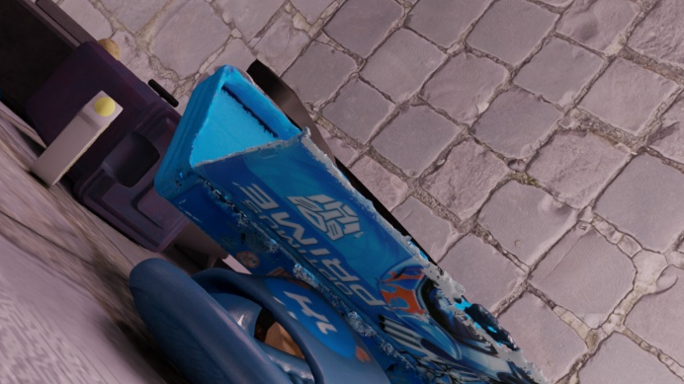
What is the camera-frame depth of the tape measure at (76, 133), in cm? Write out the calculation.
Opposite edges: (111, 98), (38, 179)
Physical size across the view ≈ 6.5 cm
Size in pixels = √((111 − 38)² + (179 − 98)²) = 109 px
Focal length ≈ 910 px
Distance from the camera = focal length × physical size ÷ size in pixels = 910 × 6.5 ÷ 109 = 54.3 cm
